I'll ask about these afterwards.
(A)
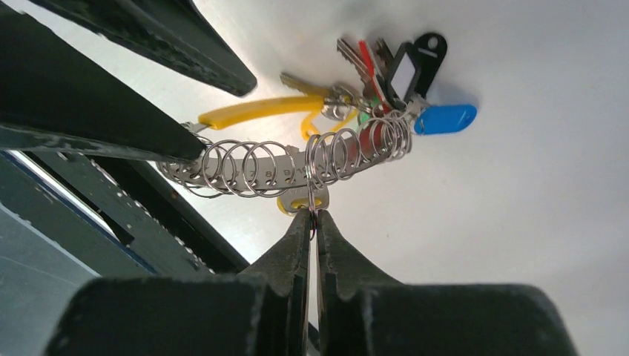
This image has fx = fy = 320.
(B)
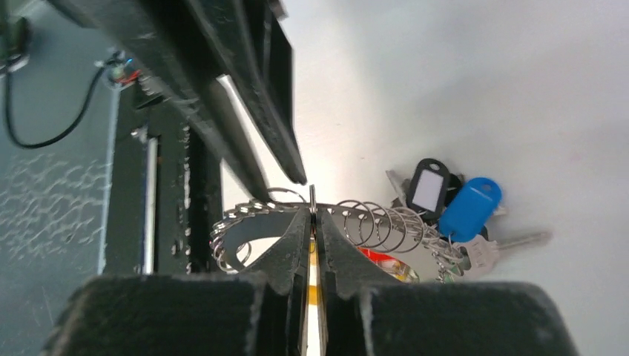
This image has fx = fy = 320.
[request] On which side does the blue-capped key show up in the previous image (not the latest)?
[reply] right
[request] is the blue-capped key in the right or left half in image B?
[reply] right
